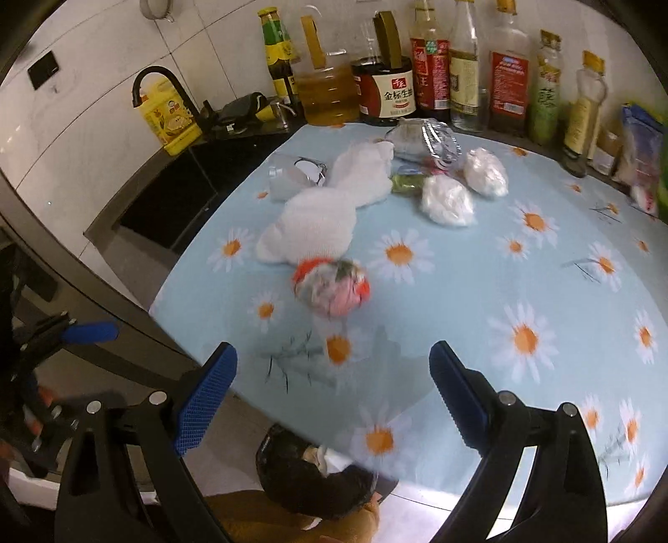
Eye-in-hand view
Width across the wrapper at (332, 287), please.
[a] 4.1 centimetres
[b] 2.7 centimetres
[a] 4.1 centimetres

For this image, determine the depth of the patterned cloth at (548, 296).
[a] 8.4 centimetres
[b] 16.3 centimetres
[b] 16.3 centimetres

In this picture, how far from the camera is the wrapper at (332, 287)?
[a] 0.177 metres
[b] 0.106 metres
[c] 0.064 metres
[a] 0.177 metres

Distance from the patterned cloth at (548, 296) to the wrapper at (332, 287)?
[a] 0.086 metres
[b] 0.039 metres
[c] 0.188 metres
[c] 0.188 metres

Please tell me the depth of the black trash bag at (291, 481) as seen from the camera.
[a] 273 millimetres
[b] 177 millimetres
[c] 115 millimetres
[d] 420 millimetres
[d] 420 millimetres

